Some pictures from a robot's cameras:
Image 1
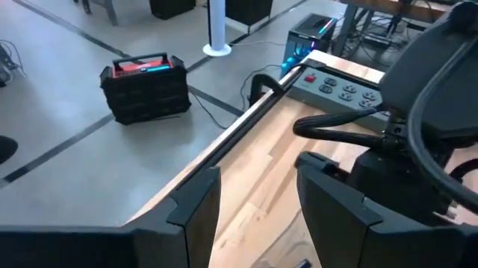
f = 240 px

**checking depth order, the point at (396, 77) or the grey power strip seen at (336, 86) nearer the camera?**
point at (396, 77)

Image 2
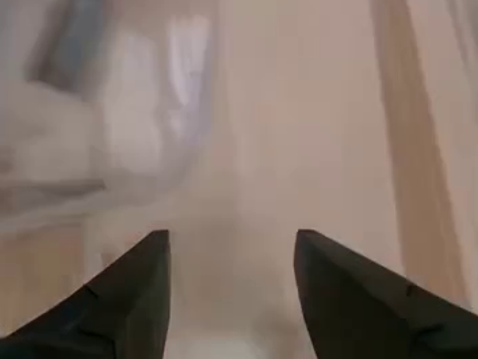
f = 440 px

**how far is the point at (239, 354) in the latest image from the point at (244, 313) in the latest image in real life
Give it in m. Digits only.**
0.012

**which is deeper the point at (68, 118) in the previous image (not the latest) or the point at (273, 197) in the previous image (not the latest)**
point at (68, 118) in the previous image (not the latest)

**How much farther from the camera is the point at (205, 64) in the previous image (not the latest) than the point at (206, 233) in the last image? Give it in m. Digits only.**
2.258

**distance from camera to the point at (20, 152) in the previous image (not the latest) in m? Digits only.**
1.582

